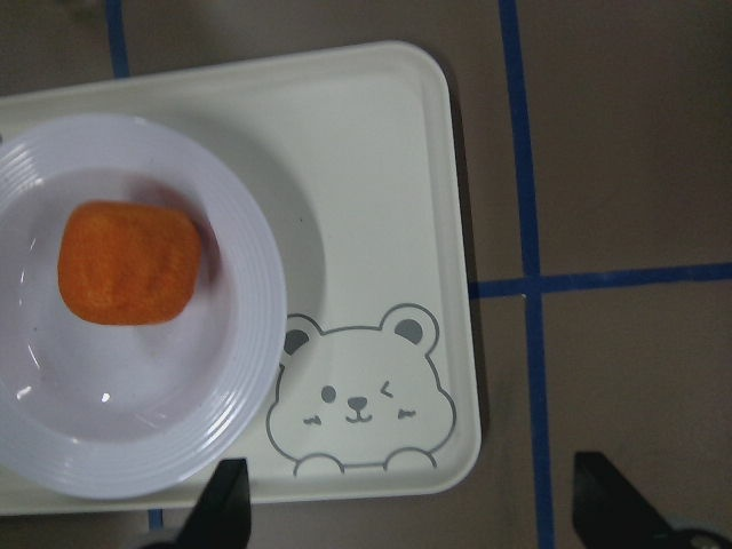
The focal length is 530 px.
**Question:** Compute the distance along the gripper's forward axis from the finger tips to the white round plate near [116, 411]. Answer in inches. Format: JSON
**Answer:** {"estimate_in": 6.8}

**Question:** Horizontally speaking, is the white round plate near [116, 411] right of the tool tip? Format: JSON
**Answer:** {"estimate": false}

